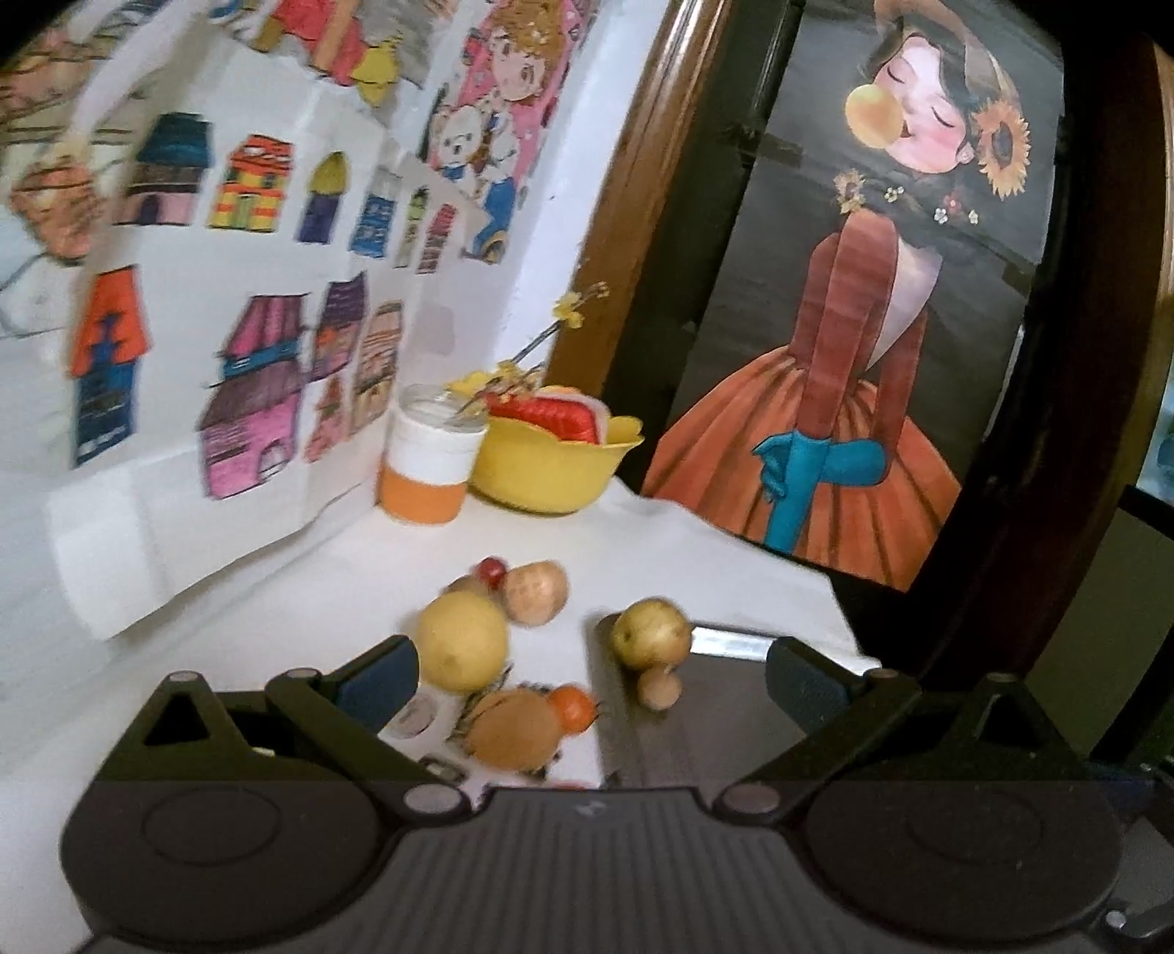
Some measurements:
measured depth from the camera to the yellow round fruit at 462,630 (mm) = 277
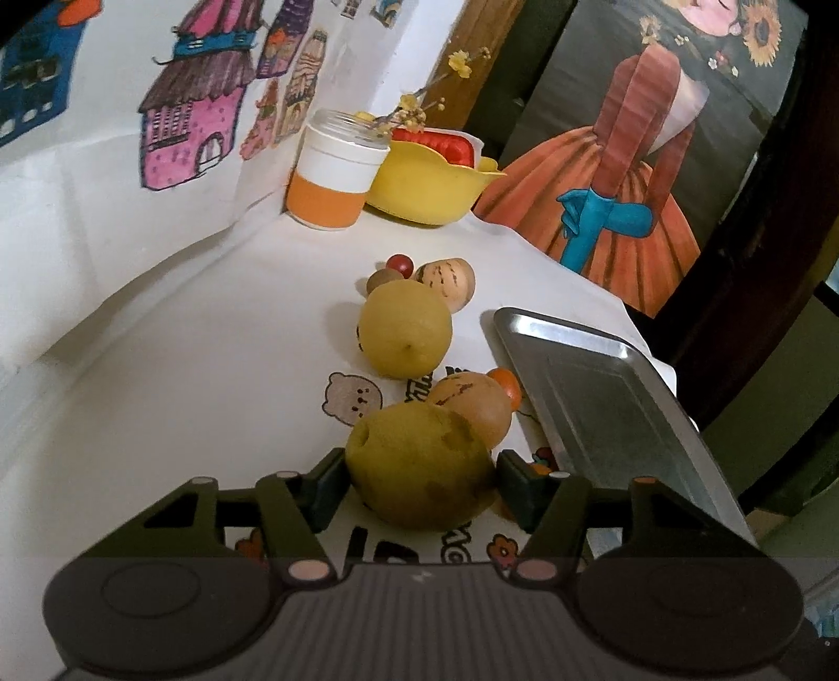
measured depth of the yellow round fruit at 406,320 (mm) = 202
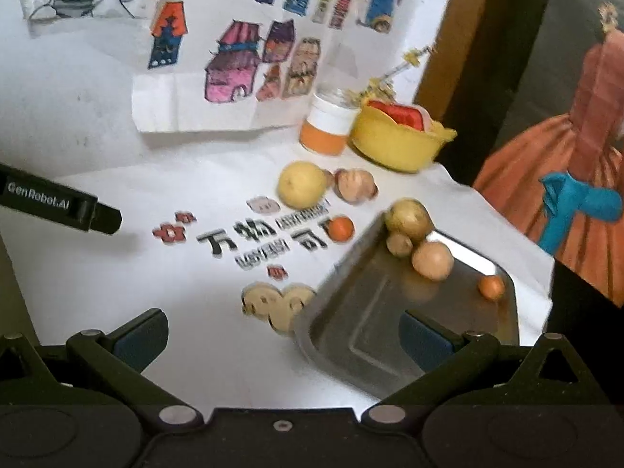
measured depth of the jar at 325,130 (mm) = 565
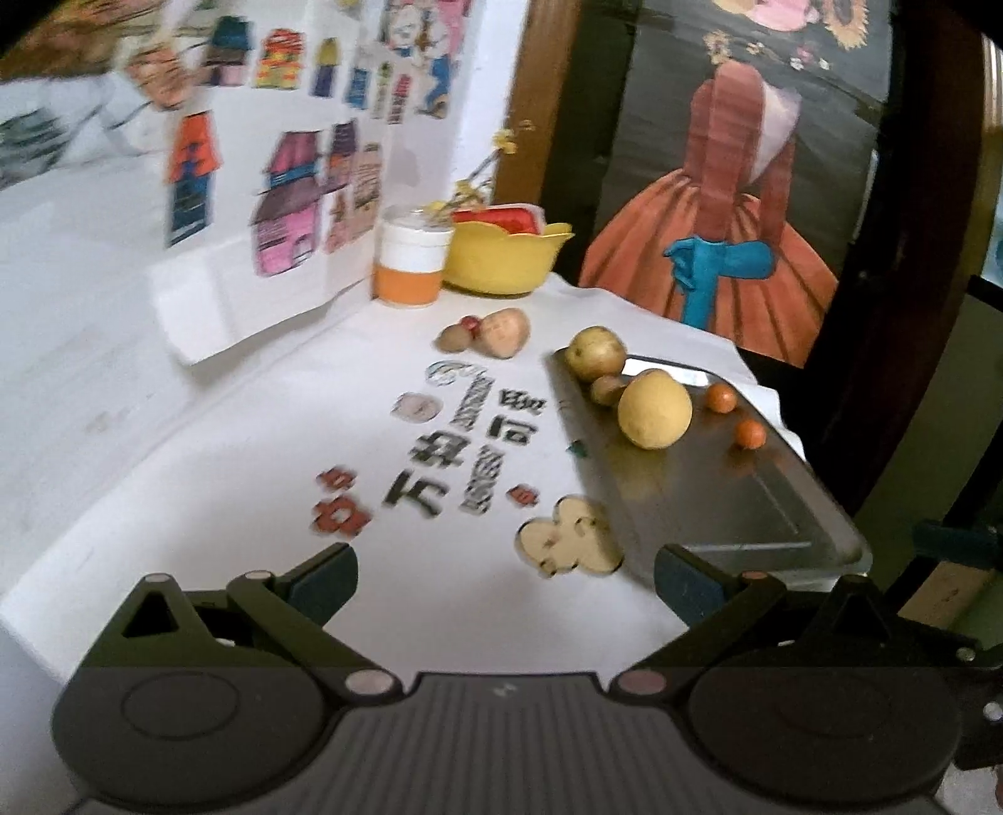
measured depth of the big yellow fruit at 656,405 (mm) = 324
